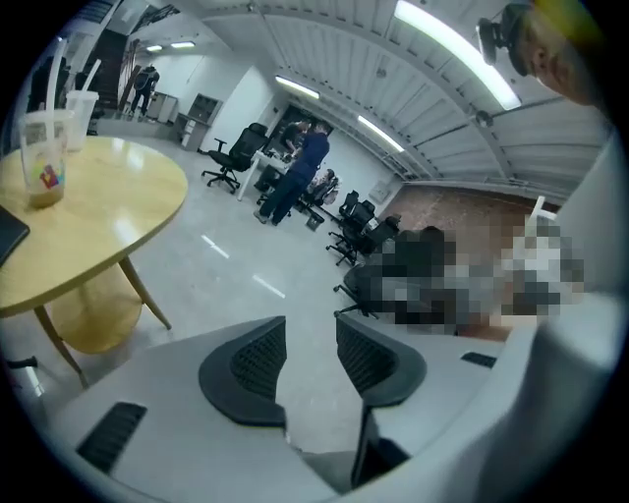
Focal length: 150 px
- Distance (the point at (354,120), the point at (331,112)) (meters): 0.66
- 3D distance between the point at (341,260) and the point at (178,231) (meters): 2.03
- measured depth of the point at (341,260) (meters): 2.26
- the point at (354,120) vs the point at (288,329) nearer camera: point at (288,329)
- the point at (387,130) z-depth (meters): 2.61
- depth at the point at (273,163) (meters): 1.62
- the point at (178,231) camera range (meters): 0.92
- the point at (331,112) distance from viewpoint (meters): 3.22
